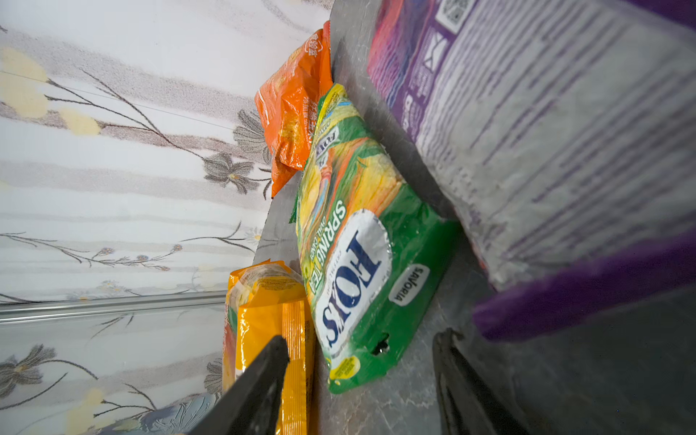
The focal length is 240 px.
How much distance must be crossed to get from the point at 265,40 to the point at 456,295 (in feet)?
1.15

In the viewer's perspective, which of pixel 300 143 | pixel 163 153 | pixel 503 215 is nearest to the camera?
pixel 503 215

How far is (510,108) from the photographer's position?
2.24 inches

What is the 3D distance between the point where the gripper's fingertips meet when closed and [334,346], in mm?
56

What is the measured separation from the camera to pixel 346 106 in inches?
6.64

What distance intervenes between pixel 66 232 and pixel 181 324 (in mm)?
360

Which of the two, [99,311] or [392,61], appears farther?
[99,311]

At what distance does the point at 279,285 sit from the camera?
23.1cm

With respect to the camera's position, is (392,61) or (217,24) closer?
(392,61)

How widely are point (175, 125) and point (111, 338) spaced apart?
61.4 cm

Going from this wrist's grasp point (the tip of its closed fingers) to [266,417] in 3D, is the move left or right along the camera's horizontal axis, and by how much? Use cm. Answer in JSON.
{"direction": "left", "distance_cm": 3.2}

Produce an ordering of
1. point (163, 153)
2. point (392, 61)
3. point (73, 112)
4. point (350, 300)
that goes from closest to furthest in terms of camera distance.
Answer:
point (392, 61) → point (350, 300) → point (73, 112) → point (163, 153)

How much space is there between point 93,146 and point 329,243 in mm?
453

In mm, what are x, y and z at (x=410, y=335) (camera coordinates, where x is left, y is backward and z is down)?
(-28, -120, 57)

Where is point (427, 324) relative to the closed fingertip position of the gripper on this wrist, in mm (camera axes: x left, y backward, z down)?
(-34, -20, -1)

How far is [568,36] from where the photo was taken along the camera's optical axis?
47mm

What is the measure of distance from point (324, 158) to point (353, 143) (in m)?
0.03

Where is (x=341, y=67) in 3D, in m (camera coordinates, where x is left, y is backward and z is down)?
(0.011, -0.226, -0.123)

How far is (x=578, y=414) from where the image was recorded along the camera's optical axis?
0.219ft

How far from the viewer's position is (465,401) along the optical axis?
2.91 inches

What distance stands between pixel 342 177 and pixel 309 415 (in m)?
0.21

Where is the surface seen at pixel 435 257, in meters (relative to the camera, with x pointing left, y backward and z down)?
(-0.031, -0.093, 0.016)

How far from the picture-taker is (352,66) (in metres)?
0.21

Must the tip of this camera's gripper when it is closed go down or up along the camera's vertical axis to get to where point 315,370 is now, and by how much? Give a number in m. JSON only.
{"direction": "down", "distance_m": 0.083}

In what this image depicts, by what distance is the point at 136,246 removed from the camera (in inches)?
21.48

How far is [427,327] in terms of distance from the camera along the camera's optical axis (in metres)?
0.12

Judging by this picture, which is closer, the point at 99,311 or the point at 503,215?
the point at 503,215
